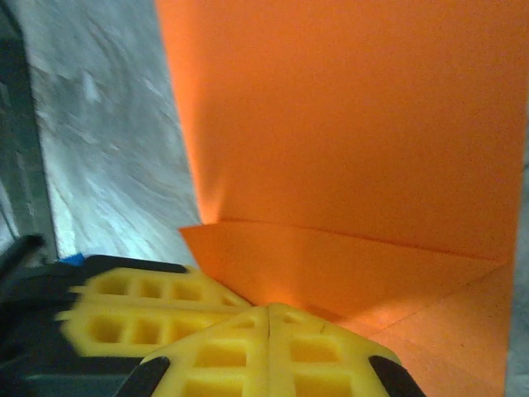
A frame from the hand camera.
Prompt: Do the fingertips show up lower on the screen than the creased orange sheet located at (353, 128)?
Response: yep

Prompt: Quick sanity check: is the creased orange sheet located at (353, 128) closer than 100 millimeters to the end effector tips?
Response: yep

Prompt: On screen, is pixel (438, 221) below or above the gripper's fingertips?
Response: above

